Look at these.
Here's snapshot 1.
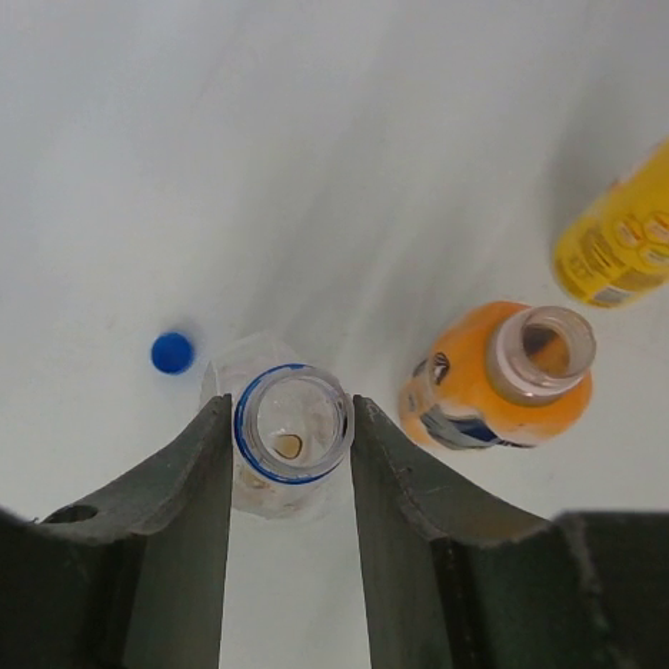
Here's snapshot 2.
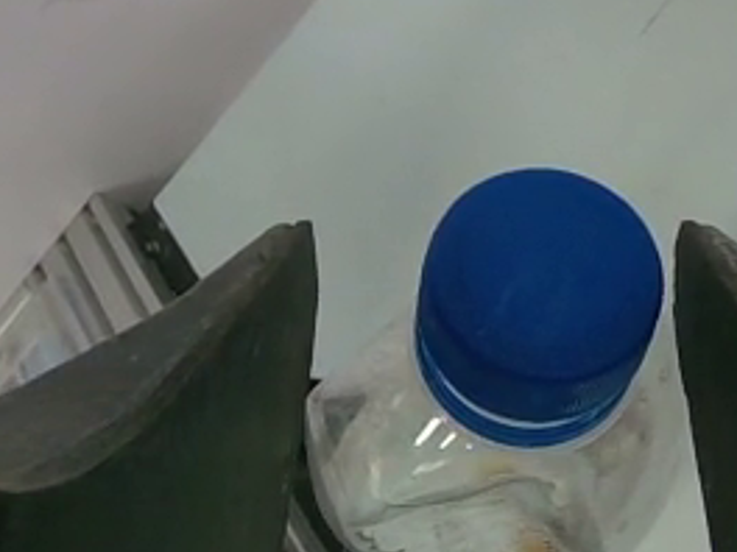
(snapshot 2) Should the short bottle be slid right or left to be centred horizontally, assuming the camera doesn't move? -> Left.
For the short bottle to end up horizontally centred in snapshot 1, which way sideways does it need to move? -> Left.
